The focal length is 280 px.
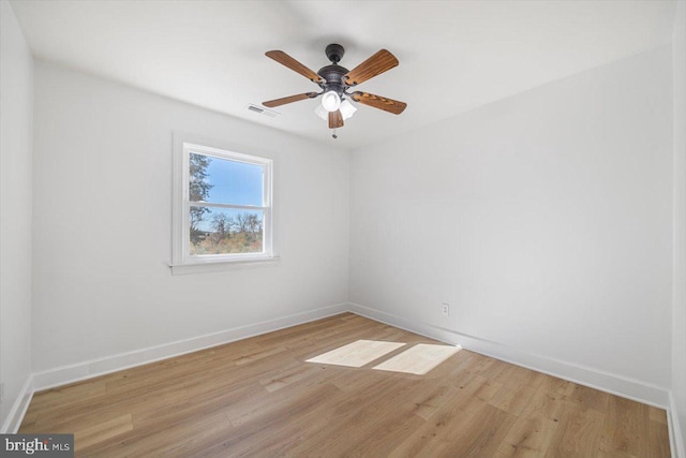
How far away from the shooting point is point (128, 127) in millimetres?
2467

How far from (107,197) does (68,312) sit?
0.94 m

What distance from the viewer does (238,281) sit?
3141mm

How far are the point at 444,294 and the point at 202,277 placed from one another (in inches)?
102

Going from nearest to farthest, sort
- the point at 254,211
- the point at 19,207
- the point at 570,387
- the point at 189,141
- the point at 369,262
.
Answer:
the point at 19,207
the point at 570,387
the point at 189,141
the point at 254,211
the point at 369,262

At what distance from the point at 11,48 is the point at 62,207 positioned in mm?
1079

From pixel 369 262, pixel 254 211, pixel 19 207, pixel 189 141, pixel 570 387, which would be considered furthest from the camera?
pixel 369 262

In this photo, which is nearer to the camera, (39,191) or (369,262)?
(39,191)

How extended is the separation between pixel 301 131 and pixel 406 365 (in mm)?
2852

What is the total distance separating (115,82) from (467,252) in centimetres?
358

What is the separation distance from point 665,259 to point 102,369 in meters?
4.29

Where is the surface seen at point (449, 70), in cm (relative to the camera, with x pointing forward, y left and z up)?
(218, -82, 122)

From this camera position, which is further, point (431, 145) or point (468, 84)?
point (431, 145)

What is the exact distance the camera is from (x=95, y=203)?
2318mm

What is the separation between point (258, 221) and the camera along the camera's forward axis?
11.2ft

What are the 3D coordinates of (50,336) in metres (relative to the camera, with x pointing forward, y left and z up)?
(2.14, 2.21, -0.81)

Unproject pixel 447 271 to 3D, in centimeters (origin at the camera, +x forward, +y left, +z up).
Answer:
(310, -115, -47)

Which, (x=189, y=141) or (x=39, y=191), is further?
(x=189, y=141)

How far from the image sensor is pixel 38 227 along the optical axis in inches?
82.2

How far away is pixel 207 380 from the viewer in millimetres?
2299

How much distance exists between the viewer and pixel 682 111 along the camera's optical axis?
1599mm

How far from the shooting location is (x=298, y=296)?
12.1 ft

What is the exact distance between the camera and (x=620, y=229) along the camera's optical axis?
6.78 feet
